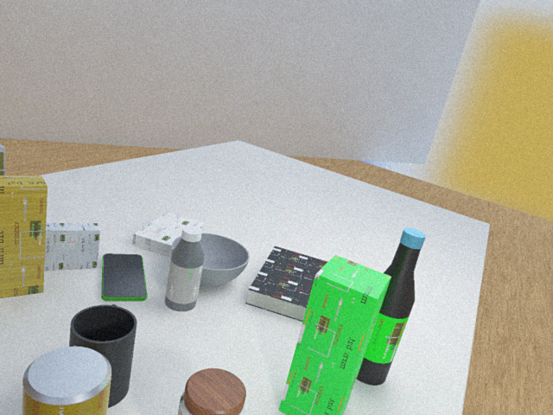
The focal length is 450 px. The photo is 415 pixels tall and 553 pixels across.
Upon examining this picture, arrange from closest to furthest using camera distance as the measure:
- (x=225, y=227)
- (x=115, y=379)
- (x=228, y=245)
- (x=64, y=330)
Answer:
1. (x=115, y=379)
2. (x=64, y=330)
3. (x=228, y=245)
4. (x=225, y=227)

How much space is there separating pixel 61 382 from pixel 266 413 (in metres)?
0.260

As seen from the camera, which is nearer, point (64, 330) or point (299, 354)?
point (299, 354)

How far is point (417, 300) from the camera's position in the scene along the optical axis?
92.3 centimetres

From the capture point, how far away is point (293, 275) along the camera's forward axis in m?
0.848

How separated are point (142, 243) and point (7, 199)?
0.979 feet

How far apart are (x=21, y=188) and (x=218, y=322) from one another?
1.120 ft

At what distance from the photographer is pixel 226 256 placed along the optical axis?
0.874 meters

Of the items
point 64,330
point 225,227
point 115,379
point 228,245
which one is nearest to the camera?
point 115,379

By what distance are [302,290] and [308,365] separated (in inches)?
10.80

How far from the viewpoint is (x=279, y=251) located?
93.2cm

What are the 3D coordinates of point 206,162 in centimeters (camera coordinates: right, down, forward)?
(-23.7, -15.3, 152.1)

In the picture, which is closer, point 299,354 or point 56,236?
point 299,354

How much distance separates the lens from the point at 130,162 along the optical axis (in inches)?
53.20

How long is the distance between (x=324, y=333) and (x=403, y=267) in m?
0.157

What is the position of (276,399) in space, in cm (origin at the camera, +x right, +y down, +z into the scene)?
(-0.1, 24.9, 58.5)

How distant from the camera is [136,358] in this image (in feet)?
1.972

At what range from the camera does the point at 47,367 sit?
412mm

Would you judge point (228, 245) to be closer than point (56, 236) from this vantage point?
No

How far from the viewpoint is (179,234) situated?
0.911 metres

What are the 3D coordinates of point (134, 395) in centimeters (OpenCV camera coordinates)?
(-17.1, 22.5, 54.3)

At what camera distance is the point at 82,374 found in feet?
1.352

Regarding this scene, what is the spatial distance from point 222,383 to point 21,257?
1.257ft
